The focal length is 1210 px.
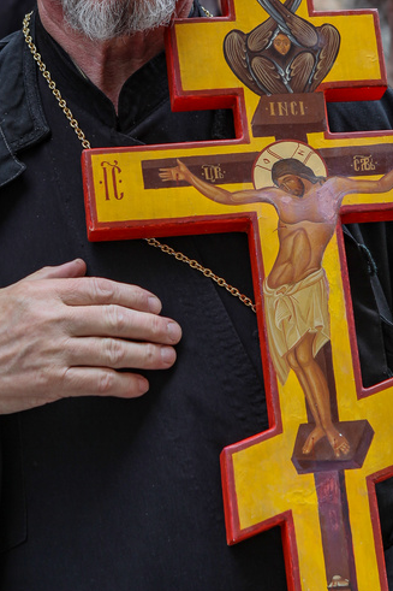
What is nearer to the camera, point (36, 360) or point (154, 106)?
point (36, 360)

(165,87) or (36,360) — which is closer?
(36,360)

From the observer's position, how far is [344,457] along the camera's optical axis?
1.08 meters

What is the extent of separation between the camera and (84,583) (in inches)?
44.1

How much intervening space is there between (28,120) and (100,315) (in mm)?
268

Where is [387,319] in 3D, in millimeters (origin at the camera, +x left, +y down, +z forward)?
(-188, 24, 1187)

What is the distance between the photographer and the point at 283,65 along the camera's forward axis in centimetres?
113

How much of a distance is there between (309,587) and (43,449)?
0.28 m

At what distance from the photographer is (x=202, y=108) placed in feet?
3.79

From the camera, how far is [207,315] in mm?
1148

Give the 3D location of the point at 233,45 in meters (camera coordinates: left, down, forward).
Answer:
(-0.03, -0.23, 1.12)

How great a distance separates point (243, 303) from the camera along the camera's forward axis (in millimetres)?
1164

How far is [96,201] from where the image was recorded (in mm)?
1074

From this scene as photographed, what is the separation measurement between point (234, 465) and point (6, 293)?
25 cm

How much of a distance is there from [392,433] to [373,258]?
0.19 metres

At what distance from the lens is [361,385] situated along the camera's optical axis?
1.09 m

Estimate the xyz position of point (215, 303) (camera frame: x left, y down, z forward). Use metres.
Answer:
(-0.02, 0.01, 1.15)

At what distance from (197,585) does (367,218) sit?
1.22ft

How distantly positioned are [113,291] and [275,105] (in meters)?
0.23

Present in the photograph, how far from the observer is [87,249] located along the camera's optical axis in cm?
117
